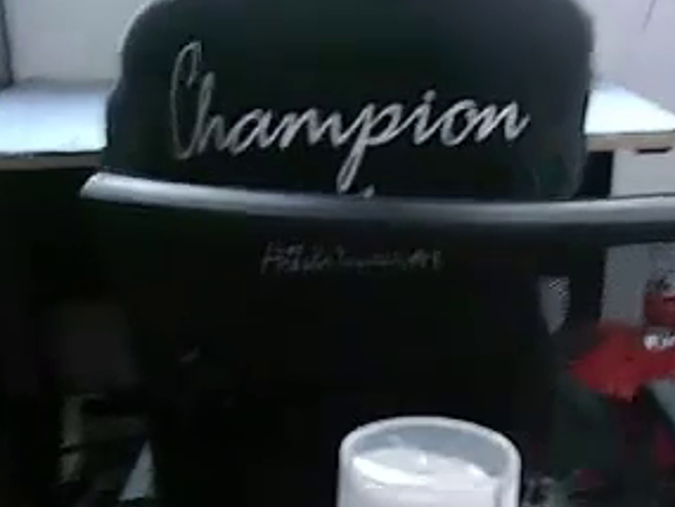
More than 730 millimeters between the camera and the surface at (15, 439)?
yes
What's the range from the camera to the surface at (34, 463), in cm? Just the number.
176.8
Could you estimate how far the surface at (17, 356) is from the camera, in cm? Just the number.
170.9
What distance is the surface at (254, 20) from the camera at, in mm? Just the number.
806
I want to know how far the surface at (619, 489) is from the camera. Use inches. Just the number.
29.5
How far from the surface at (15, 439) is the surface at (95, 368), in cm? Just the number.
16.9
